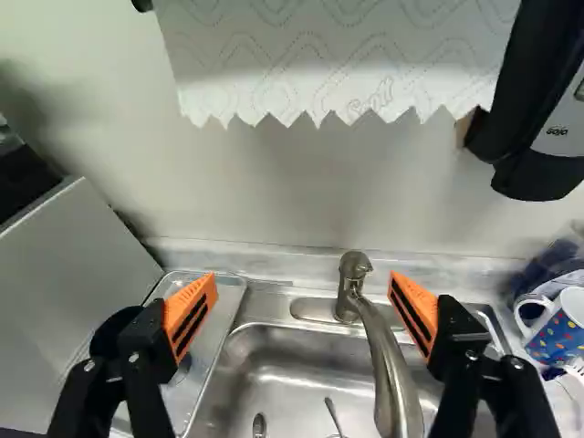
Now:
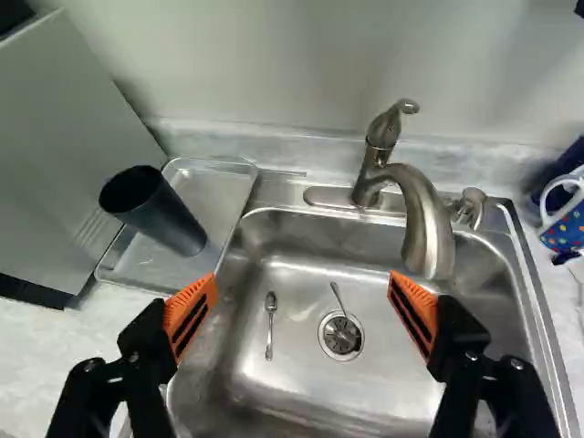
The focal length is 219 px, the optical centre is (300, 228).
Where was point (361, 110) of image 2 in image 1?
[337, 234]
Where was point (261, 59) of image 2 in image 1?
[249, 202]
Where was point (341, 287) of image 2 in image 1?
[336, 405]
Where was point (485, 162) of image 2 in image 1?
[456, 273]
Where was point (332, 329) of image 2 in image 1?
out of view
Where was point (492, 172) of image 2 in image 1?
[464, 280]
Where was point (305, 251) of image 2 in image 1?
[295, 361]
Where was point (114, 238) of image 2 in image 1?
hidden
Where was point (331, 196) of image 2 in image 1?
[316, 309]
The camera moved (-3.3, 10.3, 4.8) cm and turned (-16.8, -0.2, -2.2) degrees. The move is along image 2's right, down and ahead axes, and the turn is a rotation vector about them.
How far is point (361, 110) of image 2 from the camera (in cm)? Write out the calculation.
Match in image 1: (337, 234)
Lens distortion: small
Corrected for the turn = (337, 234) rotated by (16.8, 0.2, 2.2) degrees = (340, 170)
Parallax in y = 170 - 110 = 60 px
Pixels from centre = 170 - 228 = -58 px
Depth = (focal length * move down - pixels from centre * move ahead) / parallax = (219 * 10.3 - (-58) * 4.8) / 60 = (2255.7 - (-278.4)) / 60 = 2534.1 / 60 = 42.2 cm
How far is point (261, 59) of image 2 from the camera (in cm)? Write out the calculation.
Match in image 1: (249, 202)
Lens distortion: small
Corrected for the turn = (249, 202) rotated by (16.8, 0.2, 2.2) degrees = (248, 130)
Parallax in y = 130 - 59 = 71 px
Pixels from centre = 130 - 228 = -98 px
Depth = (focal length * move down - pixels from centre * move ahead) / parallax = (219 * 10.3 - (-98) * 4.8) / 71 = (2255.7 - (-470.4)) / 71 = 2726.1 / 71 = 38.4 cm
